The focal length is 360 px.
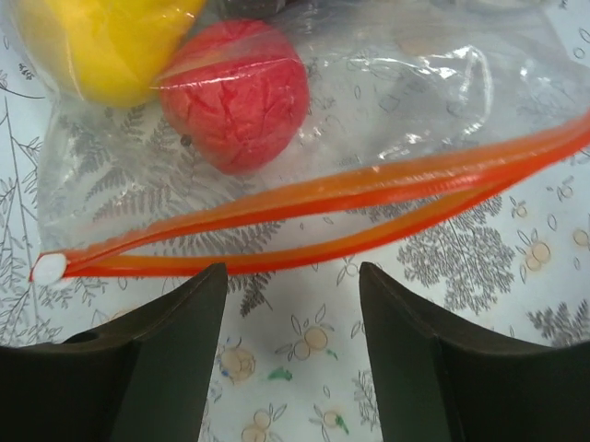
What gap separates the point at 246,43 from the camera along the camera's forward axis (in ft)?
0.529

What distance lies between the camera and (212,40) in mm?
163

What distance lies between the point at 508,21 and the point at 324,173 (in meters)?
0.141

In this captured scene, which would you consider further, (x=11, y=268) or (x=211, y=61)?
(x=11, y=268)

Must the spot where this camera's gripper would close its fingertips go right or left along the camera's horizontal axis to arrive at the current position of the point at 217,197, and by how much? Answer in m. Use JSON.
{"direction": "left", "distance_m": 0.042}

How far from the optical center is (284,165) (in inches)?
7.96

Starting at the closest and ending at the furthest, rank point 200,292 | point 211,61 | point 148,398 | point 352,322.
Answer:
point 148,398 → point 200,292 → point 211,61 → point 352,322

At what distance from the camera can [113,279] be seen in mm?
197

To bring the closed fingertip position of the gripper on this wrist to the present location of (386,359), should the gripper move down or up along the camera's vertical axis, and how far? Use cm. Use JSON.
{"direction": "down", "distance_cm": 1.9}

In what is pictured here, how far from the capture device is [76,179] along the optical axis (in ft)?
0.662

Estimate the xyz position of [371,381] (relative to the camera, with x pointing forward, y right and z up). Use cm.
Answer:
(19.1, 4.0, -8.3)

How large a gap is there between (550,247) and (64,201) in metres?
0.271

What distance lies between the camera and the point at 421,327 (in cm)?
8.2

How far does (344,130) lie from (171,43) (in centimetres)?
9.8

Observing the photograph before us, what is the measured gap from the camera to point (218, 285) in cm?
13.1

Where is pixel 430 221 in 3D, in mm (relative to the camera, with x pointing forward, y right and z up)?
(199, 75, 2)

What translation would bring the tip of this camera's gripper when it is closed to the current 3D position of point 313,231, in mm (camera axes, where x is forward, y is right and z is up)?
(49, 12, 16)

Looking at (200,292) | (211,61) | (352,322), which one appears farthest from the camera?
(352,322)

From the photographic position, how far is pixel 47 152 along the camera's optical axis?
0.203 m

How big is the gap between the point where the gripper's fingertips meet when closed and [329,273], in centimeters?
5.2

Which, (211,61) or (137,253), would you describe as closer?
(211,61)

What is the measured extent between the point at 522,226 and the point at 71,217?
9.85 inches

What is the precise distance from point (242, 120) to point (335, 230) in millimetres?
78

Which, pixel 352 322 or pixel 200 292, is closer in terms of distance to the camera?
pixel 200 292

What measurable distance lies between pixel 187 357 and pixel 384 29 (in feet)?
0.670

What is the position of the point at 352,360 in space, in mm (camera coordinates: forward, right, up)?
(192, 31, -72)

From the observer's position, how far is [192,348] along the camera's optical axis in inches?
3.91
